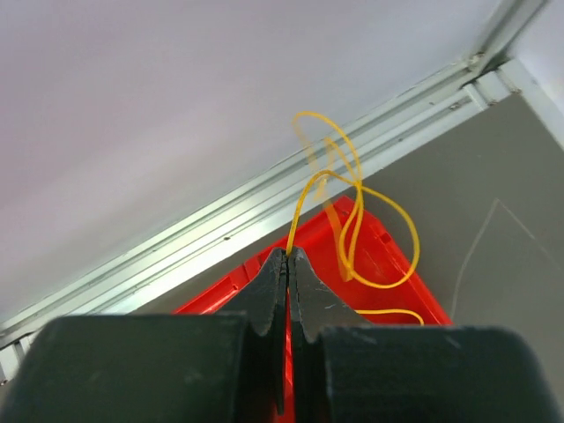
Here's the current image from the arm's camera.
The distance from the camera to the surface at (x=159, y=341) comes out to 3.3 cm.
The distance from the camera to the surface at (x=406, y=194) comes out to 36.0 cm.
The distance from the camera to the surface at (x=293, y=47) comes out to 22.6 cm.
